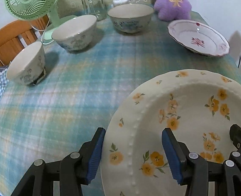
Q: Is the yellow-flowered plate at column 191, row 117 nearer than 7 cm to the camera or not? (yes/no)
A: no
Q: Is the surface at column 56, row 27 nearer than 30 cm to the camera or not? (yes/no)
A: no
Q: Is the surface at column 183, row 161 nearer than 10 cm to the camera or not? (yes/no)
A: yes
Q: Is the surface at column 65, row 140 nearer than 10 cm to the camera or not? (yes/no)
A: no
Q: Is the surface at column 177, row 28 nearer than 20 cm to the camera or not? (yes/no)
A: no
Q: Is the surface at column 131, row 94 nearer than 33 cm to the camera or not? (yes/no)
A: yes
